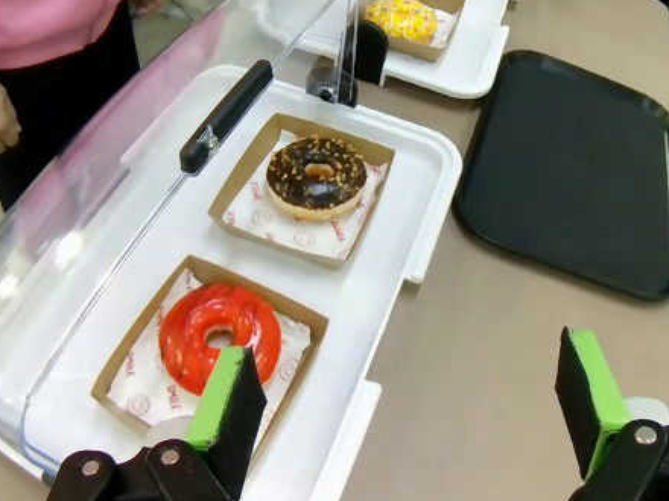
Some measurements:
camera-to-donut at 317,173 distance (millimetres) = 513
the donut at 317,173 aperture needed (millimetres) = 92
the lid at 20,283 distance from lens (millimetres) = 250
